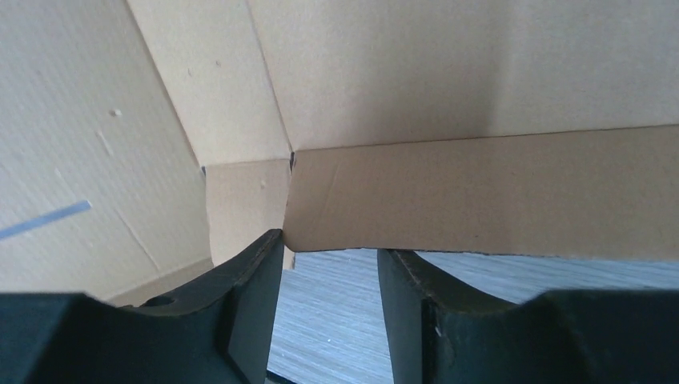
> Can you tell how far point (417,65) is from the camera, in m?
I'd say 0.137 meters.
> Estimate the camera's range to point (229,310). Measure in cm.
I'd say 7.5 centimeters.
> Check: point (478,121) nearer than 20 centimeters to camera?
yes
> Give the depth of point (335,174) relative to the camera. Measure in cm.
Around 15.7 centimeters.
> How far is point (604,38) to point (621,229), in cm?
About 6.4 centimeters apart.
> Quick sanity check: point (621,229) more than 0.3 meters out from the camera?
no
